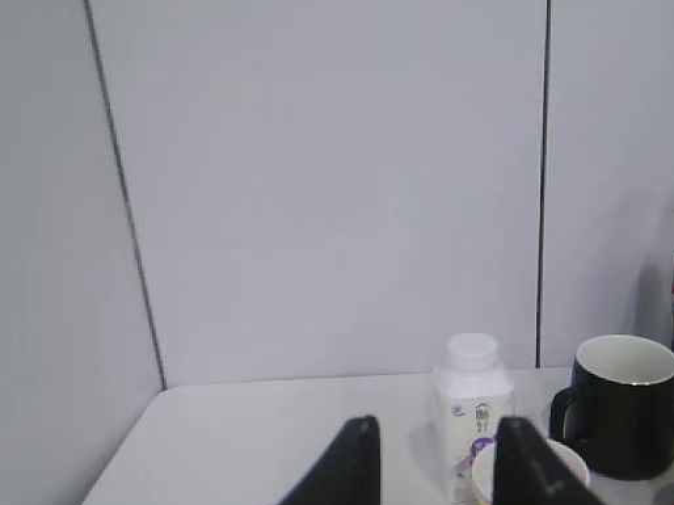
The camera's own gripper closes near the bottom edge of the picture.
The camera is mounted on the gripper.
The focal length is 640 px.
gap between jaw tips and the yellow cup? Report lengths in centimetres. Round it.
32

